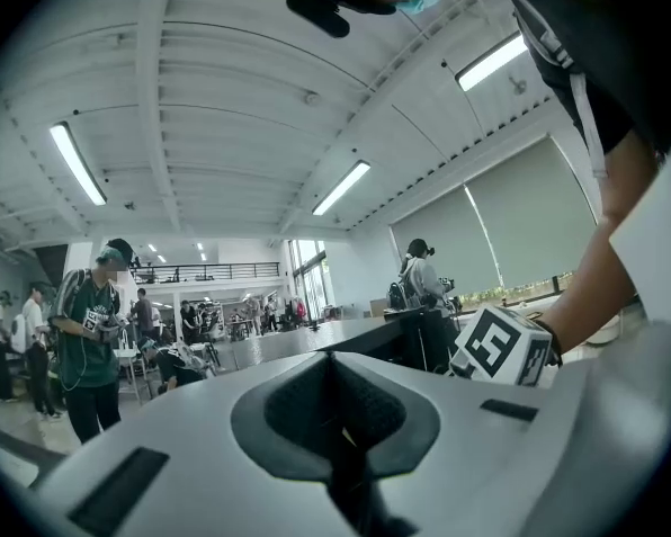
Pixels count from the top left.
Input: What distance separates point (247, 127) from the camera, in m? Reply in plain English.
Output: That's 1.55 m.
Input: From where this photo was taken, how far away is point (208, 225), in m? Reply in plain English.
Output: Depth: 3.08 m.
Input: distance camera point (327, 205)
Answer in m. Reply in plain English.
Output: I'd estimate 2.97 m.
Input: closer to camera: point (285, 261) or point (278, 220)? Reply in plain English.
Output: It's point (278, 220).
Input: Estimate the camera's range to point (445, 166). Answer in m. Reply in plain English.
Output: I'd say 2.88 m.
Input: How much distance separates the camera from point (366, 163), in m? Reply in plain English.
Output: Maybe 2.16 m.
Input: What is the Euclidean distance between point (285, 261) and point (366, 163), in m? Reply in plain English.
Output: Somewhere around 3.56 m.
